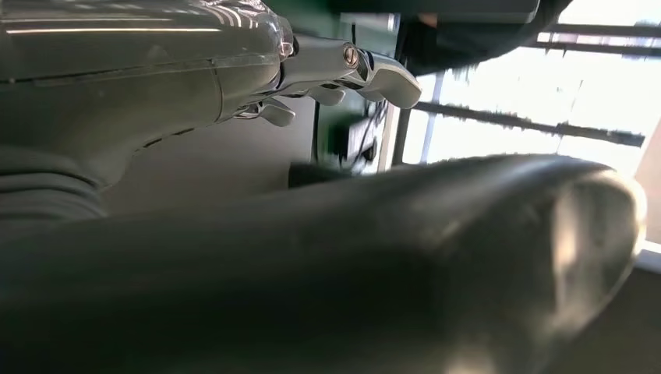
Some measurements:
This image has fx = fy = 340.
The camera depth at the spot at 630,325 is 26 centimeters.
Measured from the camera, the spot at 589,349 is 28 centimeters away.
As the crow flies, the spot at 620,335 to the spot at 589,349 is 3 centimeters.
The spot at 620,335 sits 27 centimeters from the camera.
Measured from the camera, the spot at 645,327 is 26 centimeters away.
